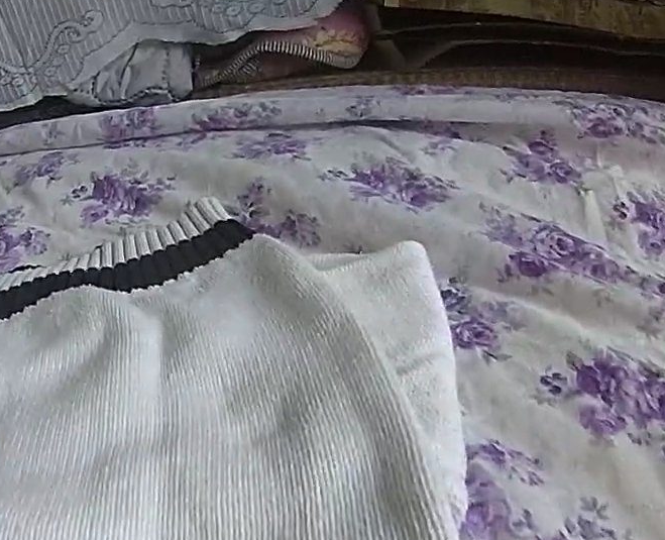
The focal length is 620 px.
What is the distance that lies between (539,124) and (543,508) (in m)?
0.25

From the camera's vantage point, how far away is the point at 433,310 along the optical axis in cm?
24.1

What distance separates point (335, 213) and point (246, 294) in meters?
0.09

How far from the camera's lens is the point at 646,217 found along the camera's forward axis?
0.32 m

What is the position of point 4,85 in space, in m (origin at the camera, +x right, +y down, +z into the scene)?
(-0.309, -0.201, 0.543)

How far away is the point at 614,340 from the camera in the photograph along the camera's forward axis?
0.764ft

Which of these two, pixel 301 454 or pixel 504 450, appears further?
pixel 504 450

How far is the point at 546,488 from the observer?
171mm

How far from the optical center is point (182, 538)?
140 mm

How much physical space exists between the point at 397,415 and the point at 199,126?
290 mm

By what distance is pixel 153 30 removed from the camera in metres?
0.54

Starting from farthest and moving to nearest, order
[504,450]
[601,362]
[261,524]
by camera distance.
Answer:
[601,362]
[504,450]
[261,524]

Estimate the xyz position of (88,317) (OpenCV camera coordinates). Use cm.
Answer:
(-9.2, 1.6, 22.4)

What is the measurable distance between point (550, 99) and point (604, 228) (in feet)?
0.31

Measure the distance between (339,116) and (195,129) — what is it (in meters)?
0.10

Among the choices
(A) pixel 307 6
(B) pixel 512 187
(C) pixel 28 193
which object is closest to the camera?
(B) pixel 512 187

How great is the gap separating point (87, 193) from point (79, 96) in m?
0.24

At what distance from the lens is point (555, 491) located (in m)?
0.17

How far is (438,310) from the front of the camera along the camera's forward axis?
24.1cm

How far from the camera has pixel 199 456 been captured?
16.1 centimetres

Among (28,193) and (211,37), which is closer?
(28,193)

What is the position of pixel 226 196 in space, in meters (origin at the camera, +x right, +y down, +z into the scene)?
(-0.057, -0.041, 0.339)
